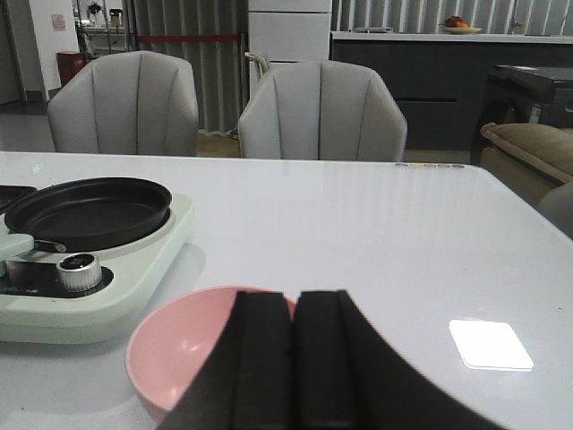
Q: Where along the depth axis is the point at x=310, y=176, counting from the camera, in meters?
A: roughly 0.831 meters
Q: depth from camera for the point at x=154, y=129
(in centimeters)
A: roughly 145.0 centimeters
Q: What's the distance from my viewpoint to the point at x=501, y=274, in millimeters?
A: roughly 517 millimeters
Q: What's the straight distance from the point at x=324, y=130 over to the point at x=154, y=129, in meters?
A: roughly 0.559 meters
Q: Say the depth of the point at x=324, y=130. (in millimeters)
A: roughly 1339 millimeters
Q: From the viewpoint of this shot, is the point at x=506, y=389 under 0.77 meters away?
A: yes
